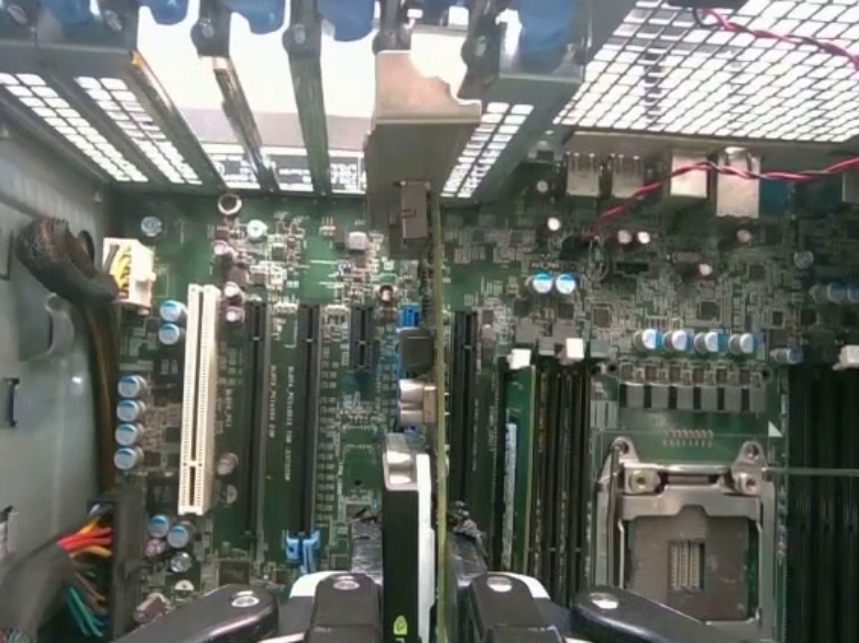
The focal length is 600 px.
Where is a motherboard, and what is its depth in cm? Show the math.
Location: (621, 354)
Opposite edges: (120, 370), (791, 418)
Size in pixels = sqrt((791 - 120)^2 + (418 - 370)^2) = 673 px
True size: about 27.5 cm
Depth = focal length * true size / size in pixels = 600 * 27.5 / 673 = 24.5 cm
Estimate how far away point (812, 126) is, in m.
0.203
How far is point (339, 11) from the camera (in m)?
0.126
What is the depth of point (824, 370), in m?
0.244
